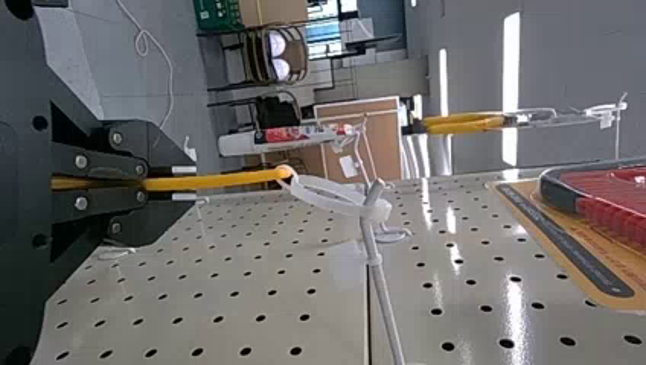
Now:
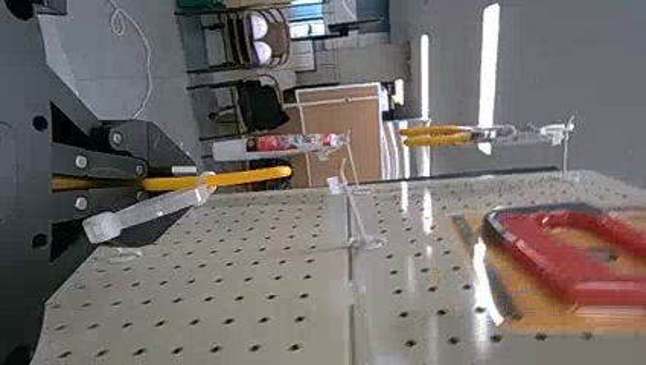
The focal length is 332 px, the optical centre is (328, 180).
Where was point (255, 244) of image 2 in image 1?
[259, 238]
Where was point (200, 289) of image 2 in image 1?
[192, 285]
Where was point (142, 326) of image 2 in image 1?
[118, 324]
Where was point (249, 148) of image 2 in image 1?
[256, 140]
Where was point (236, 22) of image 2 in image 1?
[255, 40]
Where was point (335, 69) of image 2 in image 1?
[353, 85]
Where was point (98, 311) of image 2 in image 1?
[73, 308]
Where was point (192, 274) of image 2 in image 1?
[187, 269]
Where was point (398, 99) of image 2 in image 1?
[417, 114]
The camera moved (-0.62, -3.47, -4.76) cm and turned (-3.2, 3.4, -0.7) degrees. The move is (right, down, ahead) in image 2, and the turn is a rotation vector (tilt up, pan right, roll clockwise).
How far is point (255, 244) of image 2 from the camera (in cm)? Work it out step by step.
Match in image 1: (259, 238)
Lens distortion: small
Without the rotation = (259, 238) rotated by (3.2, -3.4, 0.7) degrees = (238, 219)
Shift in y = 219 - 244 = -25 px
Pixels from centre = 219 - 180 = 39 px
Depth = (focal length · move down - pixels from centre · move ahead) / shift = (332 · (-3.47) - 39 · (-4.76)) / (-25) = (-1152.04 - (-185.64)) / (-25) = -966.4 / (-25) = 38.7 cm
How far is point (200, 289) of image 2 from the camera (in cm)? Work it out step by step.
Match in image 1: (192, 285)
Lens distortion: small
Without the rotation = (192, 285) rotated by (3.2, -3.4, 0.7) degrees = (170, 266)
Shift in x = 170 - 200 = -30 px
Pixels from centre = 170 - 328 = -158 px
Depth = (focal length · move right - pixels from centre · move ahead) / shift = (332 · (-0.62) - (-158) · (-4.76)) / (-30) = (-205.84 - 752.08) / (-30) = -957.92 / (-30) = 31.9 cm
